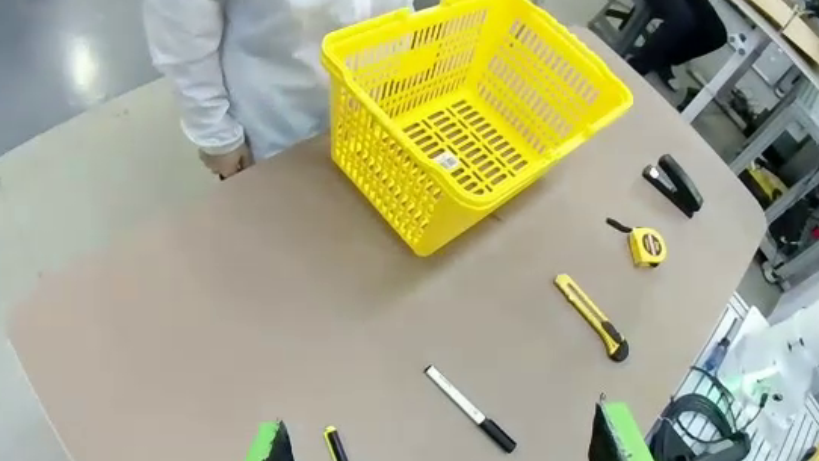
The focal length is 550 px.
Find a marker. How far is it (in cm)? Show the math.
Position in the image: (482, 420)
Edge pixels: (428, 368), (513, 450)
Span in pixels = sqrt((513 - 428)^2 + (450 - 368)^2) = 118 px
True span: about 13.7 cm
Distance from the camera = focal length * true span / span in pixels = 550 * 13.7 / 118 = 63.9 cm
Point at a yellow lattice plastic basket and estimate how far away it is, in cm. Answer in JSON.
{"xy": [461, 95], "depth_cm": 83.0}
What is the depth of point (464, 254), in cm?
70.4
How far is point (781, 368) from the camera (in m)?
0.823
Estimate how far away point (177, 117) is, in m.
1.788
